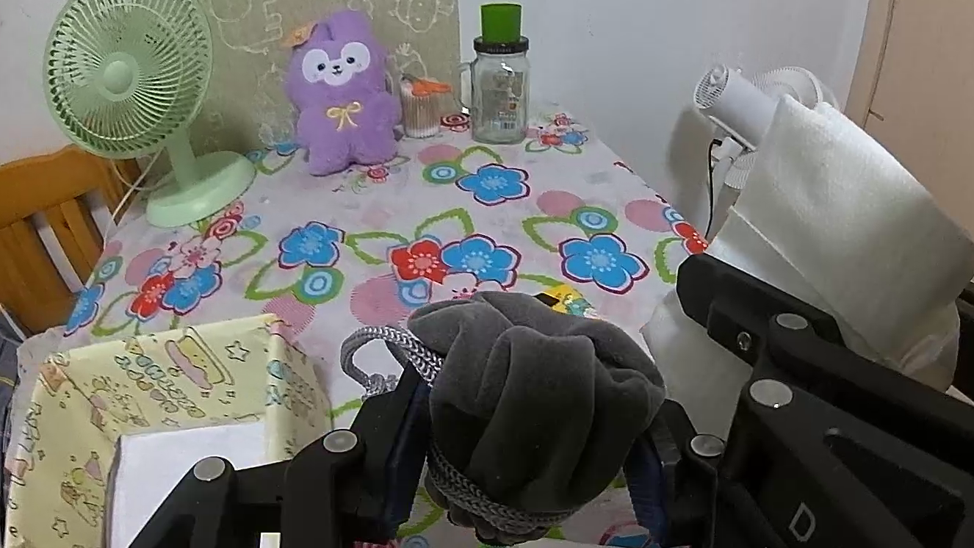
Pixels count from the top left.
Q: From the camera's perspective, is 'to the left of the purple plush' a wrong description of where the green-lidded jar is?
A: yes
Q: From which side of the photo should a sideways-moving cover start so that the purple plush stays visible longer than the bunched grey fleece pouch, right or left?
A: right
Q: Towing the bunched grey fleece pouch and the green-lidded jar away from the lens together, is the green-lidded jar the trailing one?
A: no
